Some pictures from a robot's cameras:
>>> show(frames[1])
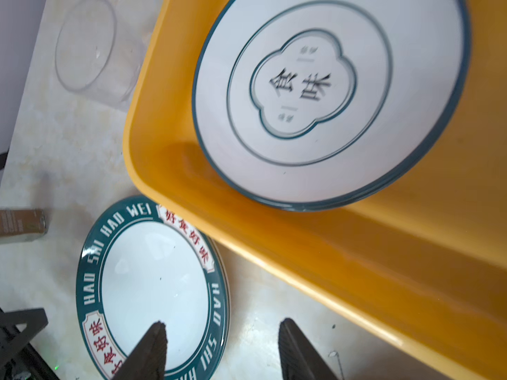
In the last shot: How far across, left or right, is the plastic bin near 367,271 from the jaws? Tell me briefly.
About 113mm right.
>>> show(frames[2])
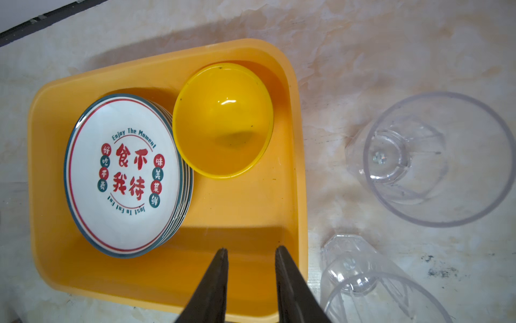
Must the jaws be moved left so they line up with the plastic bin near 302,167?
no
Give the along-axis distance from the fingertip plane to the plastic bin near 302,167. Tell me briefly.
It's 71mm.
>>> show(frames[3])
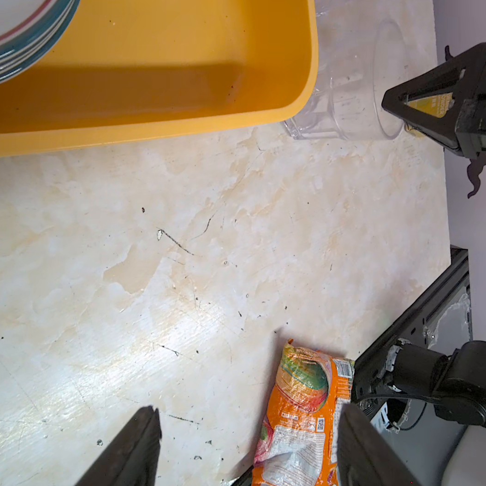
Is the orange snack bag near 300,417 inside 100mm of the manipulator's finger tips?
no
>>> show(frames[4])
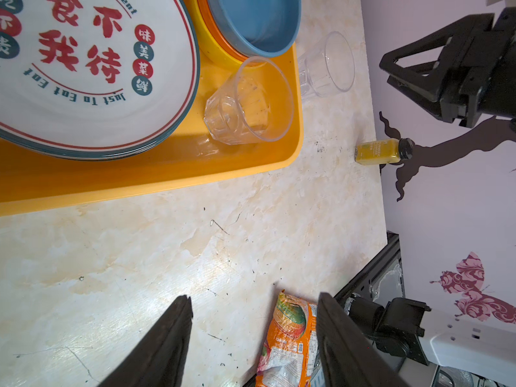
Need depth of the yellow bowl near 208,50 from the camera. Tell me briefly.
I'd estimate 244mm.
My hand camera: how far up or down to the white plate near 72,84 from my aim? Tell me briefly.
77mm up in the tool frame.
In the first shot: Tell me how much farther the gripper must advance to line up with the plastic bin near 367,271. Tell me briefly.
About 74mm along the axis.
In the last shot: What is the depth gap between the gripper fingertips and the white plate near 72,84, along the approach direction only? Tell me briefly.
Around 141mm forward.
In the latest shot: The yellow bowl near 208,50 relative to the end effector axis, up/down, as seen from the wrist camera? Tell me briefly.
A correction of 105mm up.
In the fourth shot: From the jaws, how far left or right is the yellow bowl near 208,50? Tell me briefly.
About 44mm left.
